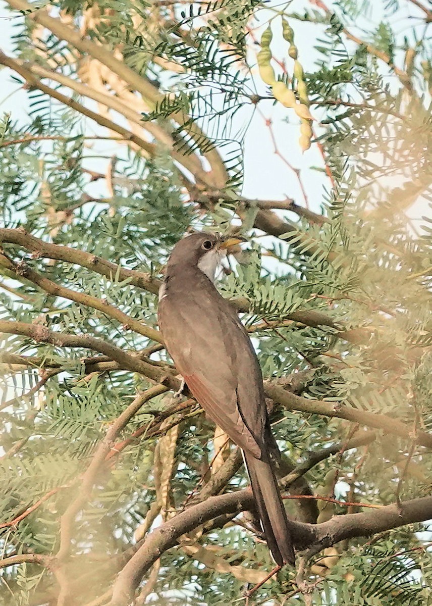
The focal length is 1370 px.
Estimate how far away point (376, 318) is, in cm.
91.0
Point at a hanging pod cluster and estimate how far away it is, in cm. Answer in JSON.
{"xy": [282, 87], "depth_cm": 98.6}
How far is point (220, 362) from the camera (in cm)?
111.7
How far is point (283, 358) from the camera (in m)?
1.093
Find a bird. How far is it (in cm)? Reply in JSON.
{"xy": [223, 370], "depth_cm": 110.9}
